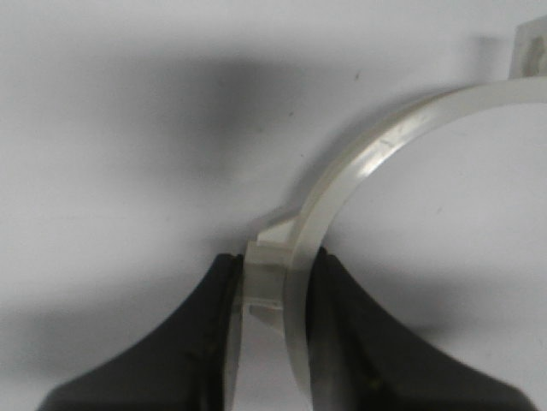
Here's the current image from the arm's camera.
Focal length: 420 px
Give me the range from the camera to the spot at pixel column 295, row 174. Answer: Estimated at 129 mm.
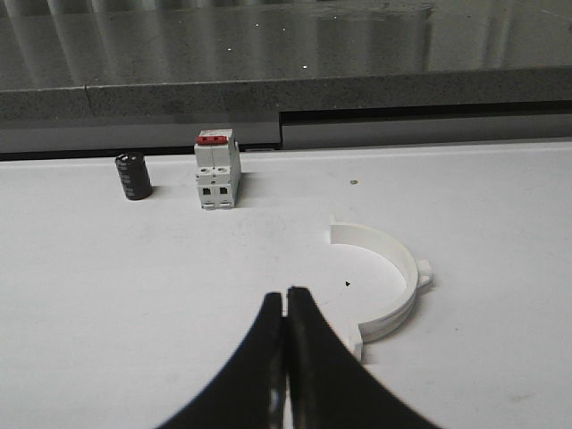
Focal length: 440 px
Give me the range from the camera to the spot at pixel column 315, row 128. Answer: Estimated at 568 mm.
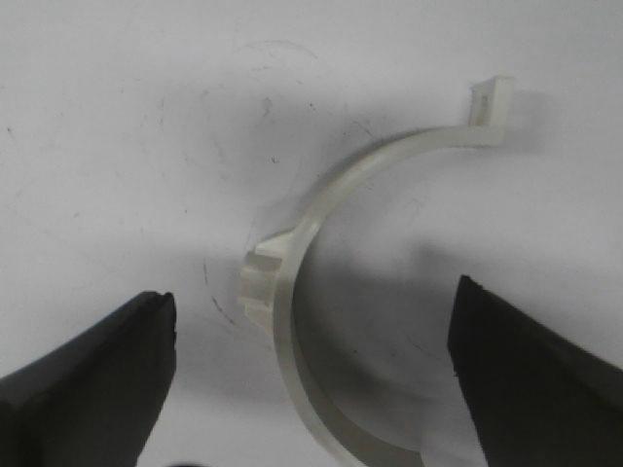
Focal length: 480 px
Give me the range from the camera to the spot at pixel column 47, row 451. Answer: Estimated at 66 mm.
